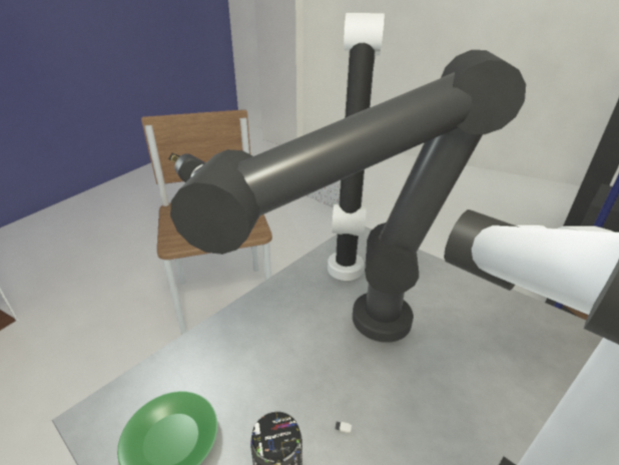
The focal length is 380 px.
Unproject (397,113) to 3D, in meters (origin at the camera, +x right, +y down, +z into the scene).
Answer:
(0.126, -0.172, 0.544)

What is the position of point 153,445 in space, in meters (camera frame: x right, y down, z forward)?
(-0.271, 0.370, 0.655)

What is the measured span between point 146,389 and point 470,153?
754mm

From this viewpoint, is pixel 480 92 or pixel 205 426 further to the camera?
pixel 205 426

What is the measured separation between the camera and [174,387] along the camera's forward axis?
0.755 meters

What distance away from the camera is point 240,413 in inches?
27.98

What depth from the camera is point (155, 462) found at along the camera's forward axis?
631mm

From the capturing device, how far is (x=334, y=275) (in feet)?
3.411

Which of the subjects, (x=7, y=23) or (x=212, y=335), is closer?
(x=212, y=335)

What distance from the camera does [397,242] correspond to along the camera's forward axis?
74.4cm

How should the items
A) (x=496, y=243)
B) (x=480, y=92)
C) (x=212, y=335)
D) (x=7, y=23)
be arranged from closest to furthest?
(x=496, y=243), (x=480, y=92), (x=212, y=335), (x=7, y=23)

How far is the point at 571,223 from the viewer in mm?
2113

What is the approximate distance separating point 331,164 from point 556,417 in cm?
37.2

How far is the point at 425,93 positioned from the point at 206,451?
672 mm

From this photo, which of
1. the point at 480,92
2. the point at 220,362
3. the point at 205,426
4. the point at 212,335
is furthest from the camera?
the point at 212,335

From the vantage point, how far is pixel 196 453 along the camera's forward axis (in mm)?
638

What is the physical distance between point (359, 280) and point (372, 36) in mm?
600

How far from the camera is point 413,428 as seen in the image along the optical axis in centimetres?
69.0

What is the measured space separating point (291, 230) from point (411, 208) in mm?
1697

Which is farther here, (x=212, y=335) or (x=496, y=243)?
(x=212, y=335)

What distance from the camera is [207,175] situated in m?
0.480

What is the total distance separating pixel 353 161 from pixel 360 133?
0.040m

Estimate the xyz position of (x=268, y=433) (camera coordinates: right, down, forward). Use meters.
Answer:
(-0.061, 0.301, 0.566)
